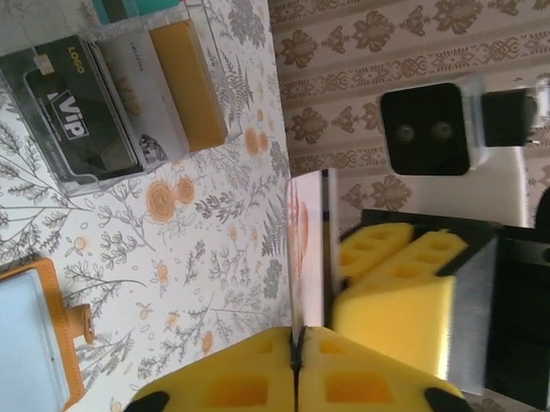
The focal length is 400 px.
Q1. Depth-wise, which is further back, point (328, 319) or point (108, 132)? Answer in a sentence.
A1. Point (108, 132) is more distant.

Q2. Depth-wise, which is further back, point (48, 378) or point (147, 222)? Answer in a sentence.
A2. Point (147, 222) is more distant.

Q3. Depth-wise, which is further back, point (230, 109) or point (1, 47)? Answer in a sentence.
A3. Point (230, 109) is more distant.

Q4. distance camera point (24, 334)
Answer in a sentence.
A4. That's 23.8 cm.

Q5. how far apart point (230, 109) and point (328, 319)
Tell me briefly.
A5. About 42.9 cm.

